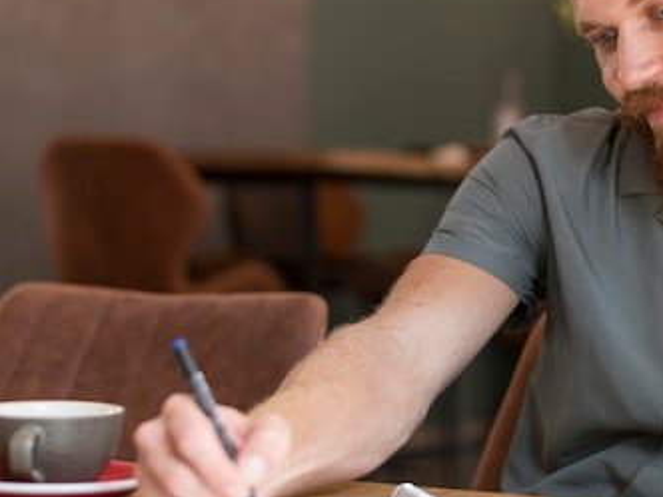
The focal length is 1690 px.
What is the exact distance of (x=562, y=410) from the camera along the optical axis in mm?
1714

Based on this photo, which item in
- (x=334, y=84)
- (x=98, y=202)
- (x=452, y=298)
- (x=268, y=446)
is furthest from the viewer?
(x=334, y=84)

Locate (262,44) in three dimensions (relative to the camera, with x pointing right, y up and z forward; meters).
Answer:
(-0.25, 0.74, 6.14)

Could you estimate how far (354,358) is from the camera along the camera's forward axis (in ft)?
5.12

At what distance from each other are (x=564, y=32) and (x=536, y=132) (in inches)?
242

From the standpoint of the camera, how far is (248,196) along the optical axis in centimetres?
593

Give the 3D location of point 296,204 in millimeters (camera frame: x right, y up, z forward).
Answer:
(-121, 153, 5899)

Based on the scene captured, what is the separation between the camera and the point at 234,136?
6.03 metres

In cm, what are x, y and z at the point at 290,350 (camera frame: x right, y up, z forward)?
(-5, -11, 190)

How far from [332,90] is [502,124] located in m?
0.72

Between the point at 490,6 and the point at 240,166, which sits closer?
the point at 240,166

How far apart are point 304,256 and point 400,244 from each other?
1988 mm

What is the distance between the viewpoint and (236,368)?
193cm

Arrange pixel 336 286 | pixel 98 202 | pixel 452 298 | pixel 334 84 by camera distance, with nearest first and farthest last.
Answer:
pixel 452 298 → pixel 98 202 → pixel 336 286 → pixel 334 84

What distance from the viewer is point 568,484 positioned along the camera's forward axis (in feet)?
5.54

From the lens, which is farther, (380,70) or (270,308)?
(380,70)

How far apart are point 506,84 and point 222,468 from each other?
650cm

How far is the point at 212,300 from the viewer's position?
1963 mm

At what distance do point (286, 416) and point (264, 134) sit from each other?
4.80 meters

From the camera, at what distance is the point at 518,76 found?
7.61 meters

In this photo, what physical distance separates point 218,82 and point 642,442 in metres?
4.39

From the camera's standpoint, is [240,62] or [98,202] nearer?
[98,202]

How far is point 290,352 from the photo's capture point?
74.7 inches
